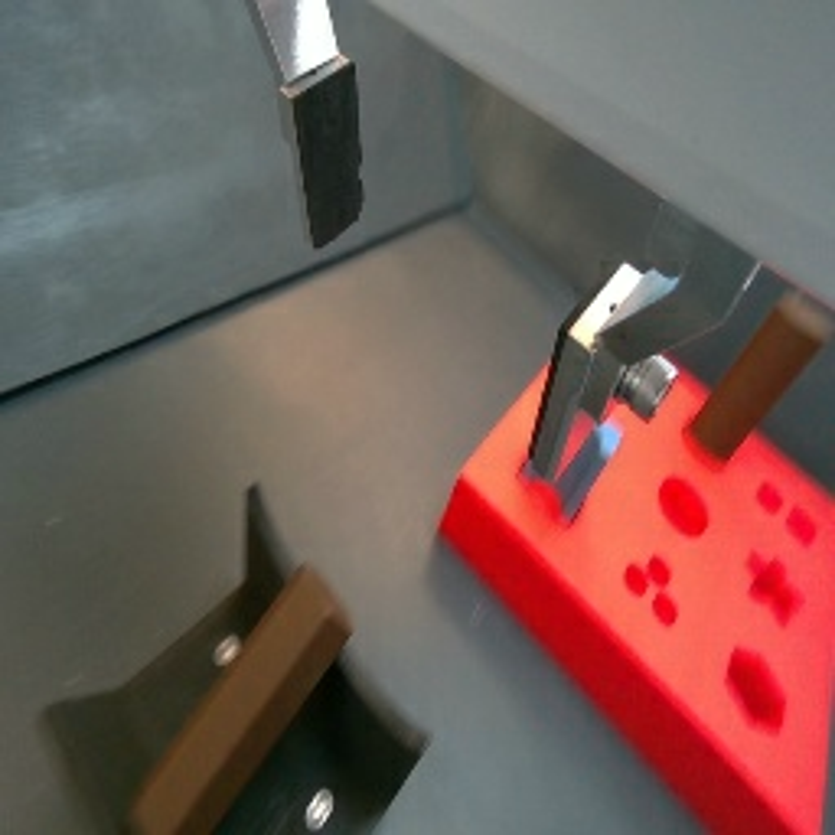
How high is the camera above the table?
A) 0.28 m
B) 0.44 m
A

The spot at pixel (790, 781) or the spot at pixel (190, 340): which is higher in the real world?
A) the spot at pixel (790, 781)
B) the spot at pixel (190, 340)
A

